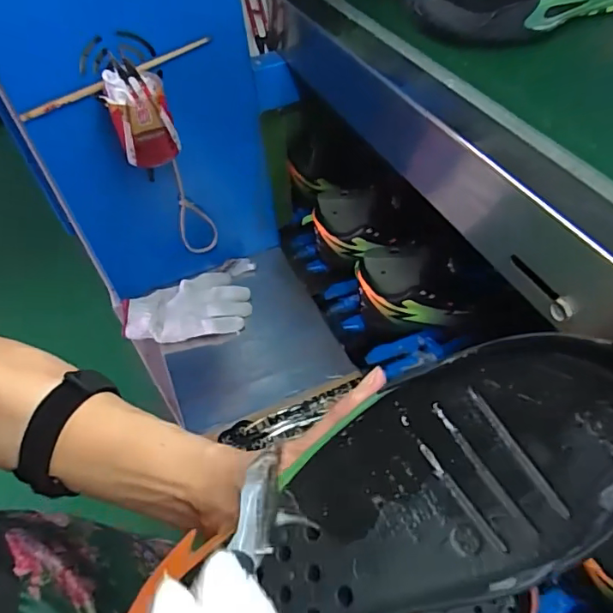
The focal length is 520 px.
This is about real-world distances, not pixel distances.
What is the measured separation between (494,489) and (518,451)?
0.020 m

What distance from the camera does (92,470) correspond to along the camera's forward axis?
0.313m

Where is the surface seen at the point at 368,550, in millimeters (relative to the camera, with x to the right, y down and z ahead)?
(29, 113, 245)

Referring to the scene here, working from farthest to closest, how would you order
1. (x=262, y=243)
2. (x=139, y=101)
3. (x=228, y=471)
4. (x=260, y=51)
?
(x=262, y=243) > (x=260, y=51) > (x=139, y=101) > (x=228, y=471)

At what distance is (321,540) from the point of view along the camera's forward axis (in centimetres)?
25.7

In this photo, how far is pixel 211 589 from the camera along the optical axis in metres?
0.193

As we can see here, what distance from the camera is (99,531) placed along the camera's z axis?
1.728 feet

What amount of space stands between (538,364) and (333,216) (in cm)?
59.4

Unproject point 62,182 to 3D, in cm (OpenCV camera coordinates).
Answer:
(-31.8, -16.2, 66.5)

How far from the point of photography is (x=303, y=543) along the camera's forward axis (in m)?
0.260

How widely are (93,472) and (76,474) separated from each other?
0.039 feet

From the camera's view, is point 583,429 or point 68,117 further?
point 68,117

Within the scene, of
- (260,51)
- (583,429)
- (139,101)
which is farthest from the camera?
(260,51)

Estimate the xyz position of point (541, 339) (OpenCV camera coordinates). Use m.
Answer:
(0.101, 0.014, 0.225)

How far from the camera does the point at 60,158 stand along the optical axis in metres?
0.638

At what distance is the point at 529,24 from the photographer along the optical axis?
0.453 metres

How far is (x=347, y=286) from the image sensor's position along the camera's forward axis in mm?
828

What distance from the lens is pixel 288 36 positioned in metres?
0.654

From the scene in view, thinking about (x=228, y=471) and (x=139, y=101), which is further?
(x=139, y=101)

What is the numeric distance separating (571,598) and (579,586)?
18 mm

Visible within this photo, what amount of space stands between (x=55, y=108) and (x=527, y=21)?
502 mm

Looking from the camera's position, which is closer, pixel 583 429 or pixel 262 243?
pixel 583 429

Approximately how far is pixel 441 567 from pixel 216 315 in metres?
0.567
